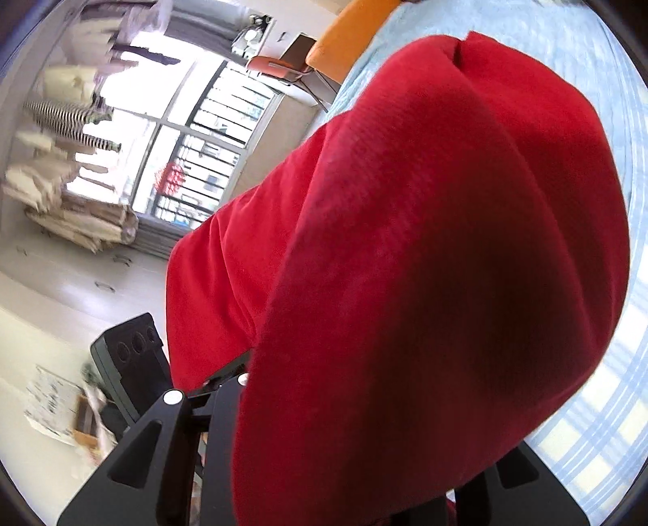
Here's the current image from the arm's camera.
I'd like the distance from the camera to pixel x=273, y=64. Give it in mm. 1163 mm
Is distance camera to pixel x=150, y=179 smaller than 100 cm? no
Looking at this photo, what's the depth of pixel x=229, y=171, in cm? 224.1 cm
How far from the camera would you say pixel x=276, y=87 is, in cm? 176.8 cm
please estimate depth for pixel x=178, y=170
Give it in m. 1.969 m
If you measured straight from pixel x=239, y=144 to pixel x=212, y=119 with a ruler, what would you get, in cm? 38.8 cm
